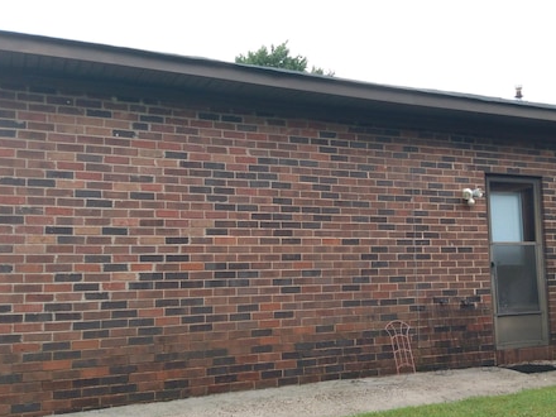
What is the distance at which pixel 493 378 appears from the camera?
6.16 metres

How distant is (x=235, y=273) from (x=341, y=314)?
50.6 inches

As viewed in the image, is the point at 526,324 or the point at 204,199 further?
the point at 526,324

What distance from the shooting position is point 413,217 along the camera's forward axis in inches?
264

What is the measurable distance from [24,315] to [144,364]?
3.73 feet

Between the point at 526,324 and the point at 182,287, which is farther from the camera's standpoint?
the point at 526,324

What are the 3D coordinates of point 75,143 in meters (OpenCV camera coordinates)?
(-1.87, -0.60, 5.42)

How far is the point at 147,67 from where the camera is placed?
525 centimetres

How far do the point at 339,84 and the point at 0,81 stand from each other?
10.4 ft

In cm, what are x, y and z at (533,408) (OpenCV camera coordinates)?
(215, 168, 470)

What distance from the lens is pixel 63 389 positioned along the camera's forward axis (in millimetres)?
5137

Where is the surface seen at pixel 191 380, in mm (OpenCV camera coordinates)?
(-830, 1661, 5558)

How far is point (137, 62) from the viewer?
17.1 feet

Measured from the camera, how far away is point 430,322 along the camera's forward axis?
6.64 m

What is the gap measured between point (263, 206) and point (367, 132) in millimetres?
1567

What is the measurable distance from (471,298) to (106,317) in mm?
4219

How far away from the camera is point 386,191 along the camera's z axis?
6615mm

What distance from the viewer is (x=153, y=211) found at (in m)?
5.61

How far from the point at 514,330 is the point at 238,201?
3973 millimetres

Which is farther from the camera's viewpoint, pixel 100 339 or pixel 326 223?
pixel 326 223

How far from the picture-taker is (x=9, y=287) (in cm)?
509
